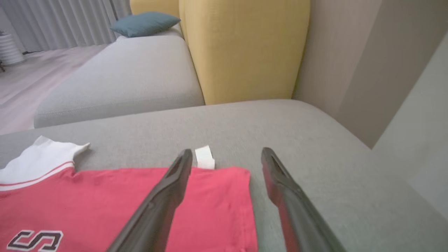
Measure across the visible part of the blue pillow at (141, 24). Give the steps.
True span ≈ 55.4 cm
Edge pixels: (113, 31), (177, 17)
Apparent span = √((177 - 113)² + (31 - 17)²) = 66 px
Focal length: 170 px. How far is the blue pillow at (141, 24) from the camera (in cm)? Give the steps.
Depth = focal length · true span / apparent span = 170 · 55.4 / 66 = 142.7 cm
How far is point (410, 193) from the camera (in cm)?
24.6
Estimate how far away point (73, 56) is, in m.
2.351
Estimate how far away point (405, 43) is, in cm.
37.6
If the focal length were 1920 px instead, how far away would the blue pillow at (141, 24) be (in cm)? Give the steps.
Depth = focal length · true span / apparent span = 1920 · 55.4 / 66 = 1611.6 cm
